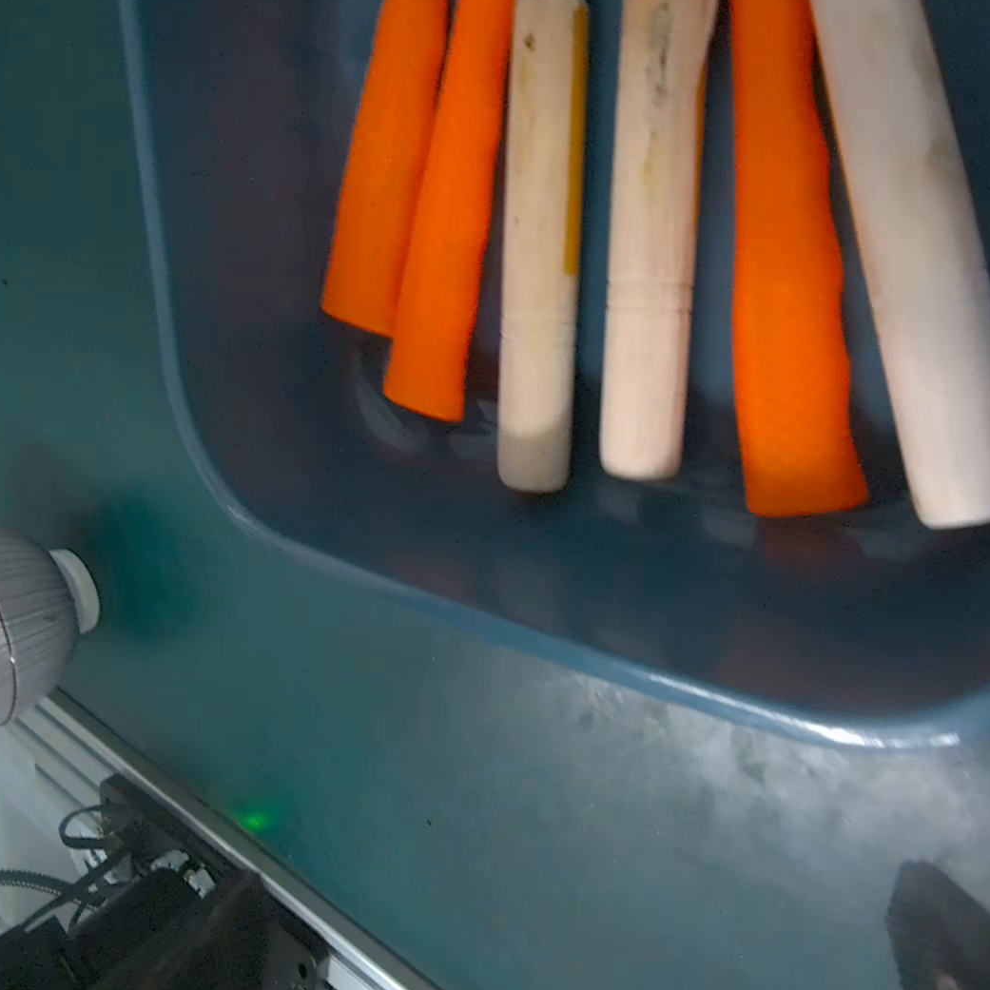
The storage box at pixel (627, 664), left of the hand or right of it?
Right

What is the forward (approach-axis) distance from the jaw tips to the storage box at pixel (627, 664) in inches?
2.3 inches

